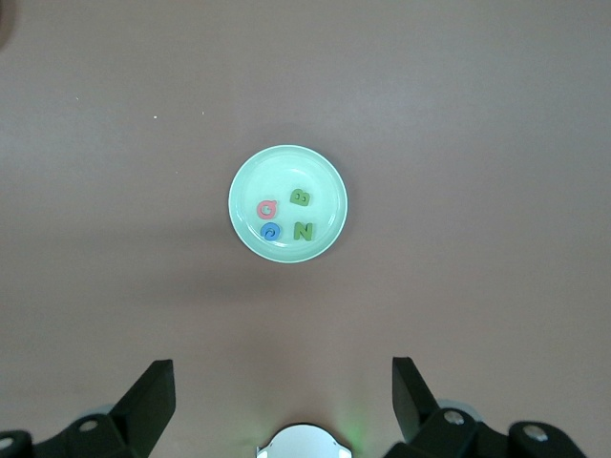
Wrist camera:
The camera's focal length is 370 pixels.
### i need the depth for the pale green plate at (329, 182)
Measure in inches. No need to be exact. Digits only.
25

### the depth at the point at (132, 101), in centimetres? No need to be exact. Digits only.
61

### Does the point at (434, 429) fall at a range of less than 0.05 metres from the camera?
No.

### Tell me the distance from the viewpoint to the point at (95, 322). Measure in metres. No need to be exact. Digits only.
0.69

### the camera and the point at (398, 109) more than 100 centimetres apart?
No.

